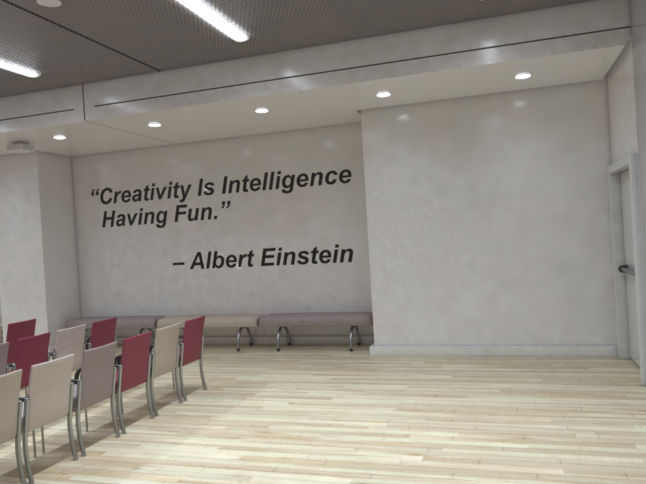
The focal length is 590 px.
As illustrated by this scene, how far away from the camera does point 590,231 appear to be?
759 centimetres

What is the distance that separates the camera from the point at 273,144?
384 inches

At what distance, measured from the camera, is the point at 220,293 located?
10.1 meters

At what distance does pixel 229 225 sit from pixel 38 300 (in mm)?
3603

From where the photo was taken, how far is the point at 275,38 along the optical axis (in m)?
6.65

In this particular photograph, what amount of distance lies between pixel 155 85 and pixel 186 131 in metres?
1.58

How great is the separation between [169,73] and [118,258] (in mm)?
4320

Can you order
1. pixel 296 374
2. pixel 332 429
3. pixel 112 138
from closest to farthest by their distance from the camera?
pixel 332 429, pixel 296 374, pixel 112 138

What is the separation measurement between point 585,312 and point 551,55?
131 inches

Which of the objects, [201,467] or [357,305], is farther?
[357,305]

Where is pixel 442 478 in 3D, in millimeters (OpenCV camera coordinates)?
(828, 1644, 4106)

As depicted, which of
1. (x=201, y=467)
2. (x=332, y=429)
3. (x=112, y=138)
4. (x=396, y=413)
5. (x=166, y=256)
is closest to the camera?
(x=201, y=467)

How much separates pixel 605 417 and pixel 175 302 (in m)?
7.27

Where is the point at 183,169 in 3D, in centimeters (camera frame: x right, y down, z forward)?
(-242, -126, 1025)

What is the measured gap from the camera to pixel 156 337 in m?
6.01

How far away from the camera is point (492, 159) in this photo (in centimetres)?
792

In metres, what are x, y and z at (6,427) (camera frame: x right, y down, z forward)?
(-2.28, 1.33, 4.22)

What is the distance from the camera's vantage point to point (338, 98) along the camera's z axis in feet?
25.0

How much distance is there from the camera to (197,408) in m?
6.21

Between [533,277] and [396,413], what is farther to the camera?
[533,277]

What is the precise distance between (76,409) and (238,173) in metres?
5.65

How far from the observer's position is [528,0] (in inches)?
237

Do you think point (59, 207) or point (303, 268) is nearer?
point (303, 268)
